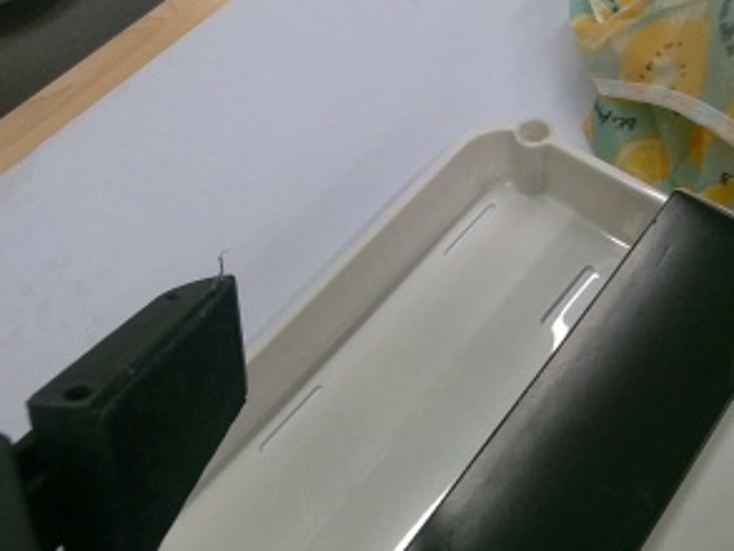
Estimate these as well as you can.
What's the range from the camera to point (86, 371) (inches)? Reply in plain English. The camera is 2.7 in from point (86, 371).
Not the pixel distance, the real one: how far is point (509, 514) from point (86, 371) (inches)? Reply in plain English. Roughly 4.7 in.
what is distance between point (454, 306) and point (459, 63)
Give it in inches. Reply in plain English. I get 6.0 in.
